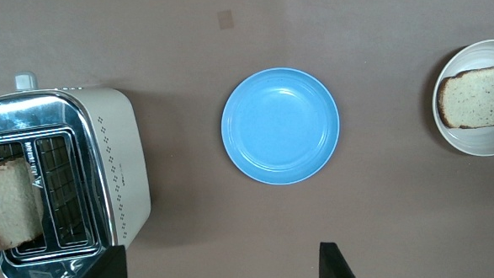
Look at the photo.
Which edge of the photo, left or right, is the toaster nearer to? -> left
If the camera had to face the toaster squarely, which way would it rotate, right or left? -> left
